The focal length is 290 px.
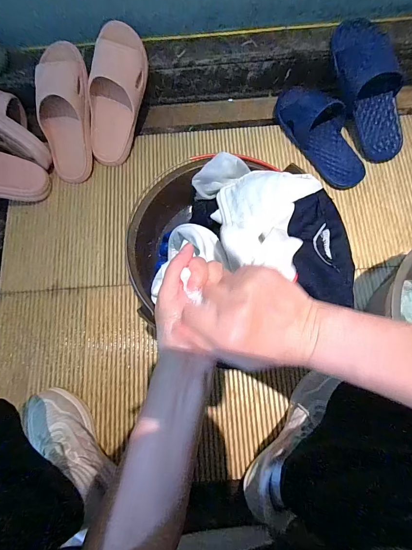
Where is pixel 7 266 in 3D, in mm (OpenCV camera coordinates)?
(-402, -18, 598)

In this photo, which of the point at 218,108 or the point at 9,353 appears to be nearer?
the point at 9,353

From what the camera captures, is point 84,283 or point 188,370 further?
point 84,283

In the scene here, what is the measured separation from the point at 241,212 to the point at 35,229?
469 mm

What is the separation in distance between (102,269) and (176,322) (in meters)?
0.40

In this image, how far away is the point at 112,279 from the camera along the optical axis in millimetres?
587

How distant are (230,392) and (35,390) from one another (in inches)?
13.98

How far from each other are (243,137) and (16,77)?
0.51 metres

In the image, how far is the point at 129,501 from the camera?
0.819 ft

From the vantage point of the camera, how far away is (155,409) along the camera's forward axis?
0.26 metres

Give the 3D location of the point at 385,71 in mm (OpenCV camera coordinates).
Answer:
(349, -396, 563)

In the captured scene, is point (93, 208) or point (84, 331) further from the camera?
point (93, 208)

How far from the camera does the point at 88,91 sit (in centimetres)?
58.2

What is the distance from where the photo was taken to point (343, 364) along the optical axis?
0.21 meters

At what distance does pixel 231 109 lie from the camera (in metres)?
0.69

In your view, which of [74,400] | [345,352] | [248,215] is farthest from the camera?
[74,400]

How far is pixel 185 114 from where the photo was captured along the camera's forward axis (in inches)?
27.54

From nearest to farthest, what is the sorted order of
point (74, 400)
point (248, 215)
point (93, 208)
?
1. point (248, 215)
2. point (74, 400)
3. point (93, 208)

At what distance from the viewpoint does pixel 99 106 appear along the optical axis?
1.952 feet

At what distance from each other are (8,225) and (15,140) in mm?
171

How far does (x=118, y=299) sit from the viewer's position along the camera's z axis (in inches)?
22.82

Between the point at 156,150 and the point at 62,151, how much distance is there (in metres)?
0.20

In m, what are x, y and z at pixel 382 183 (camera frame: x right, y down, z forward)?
(0.375, -0.194, 0.617)
